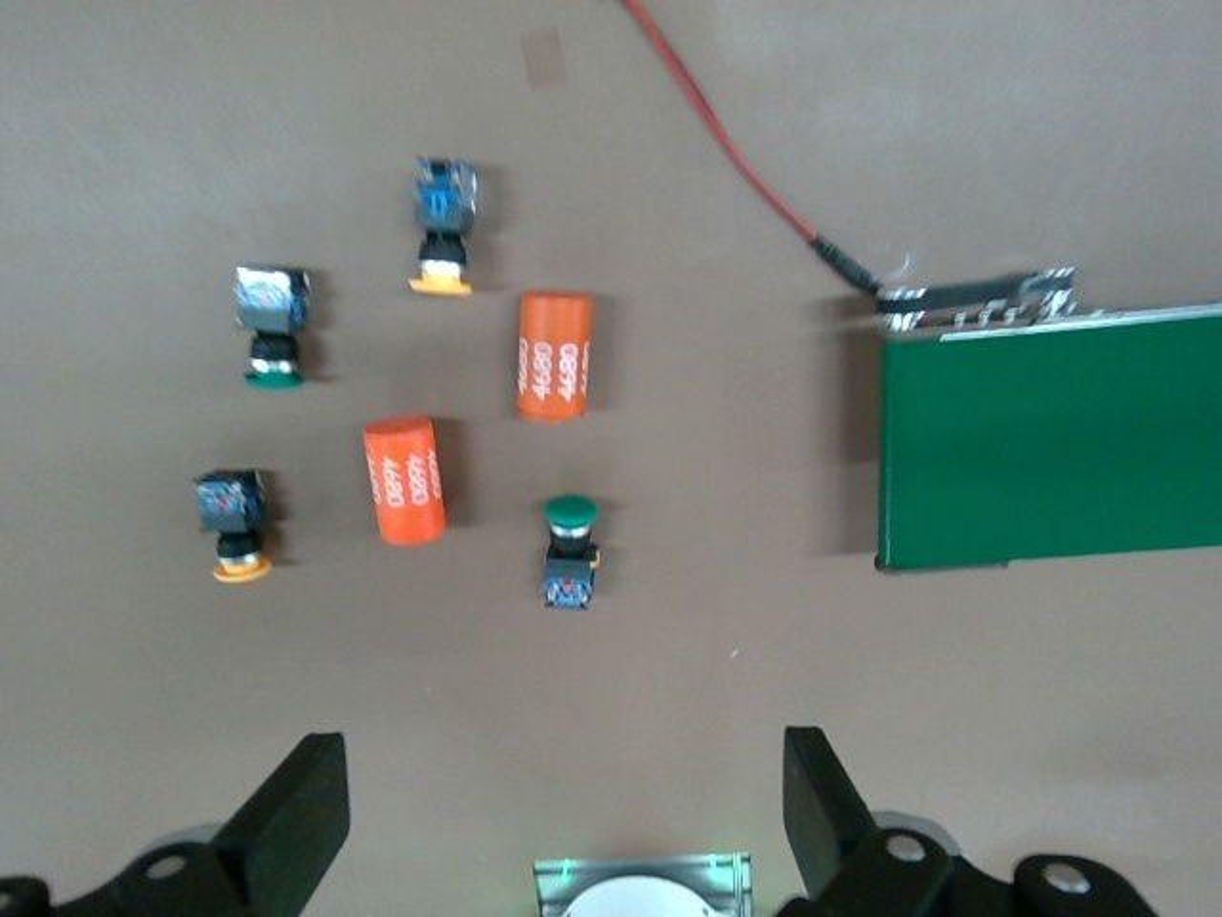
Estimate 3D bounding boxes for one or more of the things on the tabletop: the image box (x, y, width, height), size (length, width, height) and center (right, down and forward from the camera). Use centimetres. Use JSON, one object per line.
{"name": "orange cylinder", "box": [365, 416, 82, 130], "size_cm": [8.4, 4.3, 4.3], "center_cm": [-13.8, 1.1, 51.8]}

